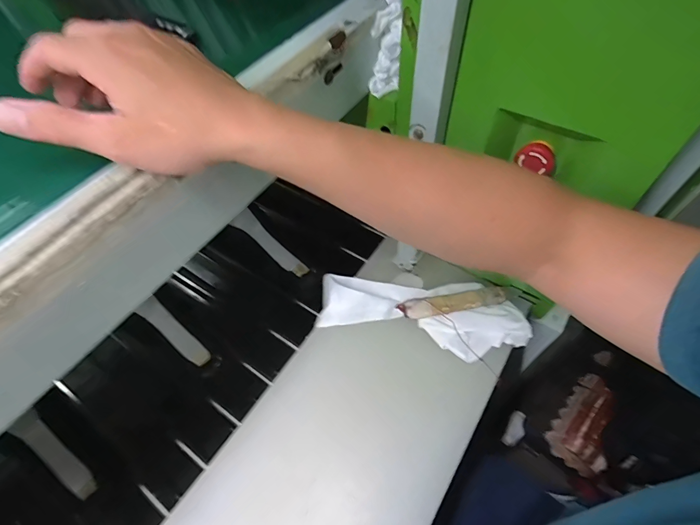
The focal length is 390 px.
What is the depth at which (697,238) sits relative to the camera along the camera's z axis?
0.251m

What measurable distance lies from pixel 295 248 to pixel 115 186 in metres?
0.376

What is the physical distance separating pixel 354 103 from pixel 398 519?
1.506 ft

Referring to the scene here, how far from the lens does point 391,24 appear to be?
1.251ft

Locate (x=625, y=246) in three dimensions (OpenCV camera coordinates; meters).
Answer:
(0.184, -0.011, 0.257)

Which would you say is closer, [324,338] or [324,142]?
[324,142]

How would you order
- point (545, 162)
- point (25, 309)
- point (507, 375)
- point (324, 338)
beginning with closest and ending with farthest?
point (25, 309) < point (545, 162) < point (324, 338) < point (507, 375)

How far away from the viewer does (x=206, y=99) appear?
0.779 ft

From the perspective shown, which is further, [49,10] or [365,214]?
[49,10]

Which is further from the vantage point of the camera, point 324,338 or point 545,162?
point 324,338

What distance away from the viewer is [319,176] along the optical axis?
10.58 inches

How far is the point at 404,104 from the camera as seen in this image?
427 mm

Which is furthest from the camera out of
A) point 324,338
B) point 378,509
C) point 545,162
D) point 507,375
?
point 507,375

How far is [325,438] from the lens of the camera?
483 mm

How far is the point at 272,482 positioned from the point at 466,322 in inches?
12.50

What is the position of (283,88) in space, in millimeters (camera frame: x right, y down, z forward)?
(-55, -144, 319)

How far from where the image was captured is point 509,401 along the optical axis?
36.00 inches

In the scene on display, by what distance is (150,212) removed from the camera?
0.880ft

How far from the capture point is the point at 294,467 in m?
0.473

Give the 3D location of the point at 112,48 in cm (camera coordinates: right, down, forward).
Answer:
(-14.2, -12.8, 23.0)

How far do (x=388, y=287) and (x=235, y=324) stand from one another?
0.807 ft

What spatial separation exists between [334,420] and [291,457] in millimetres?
68

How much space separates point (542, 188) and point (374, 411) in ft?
1.119
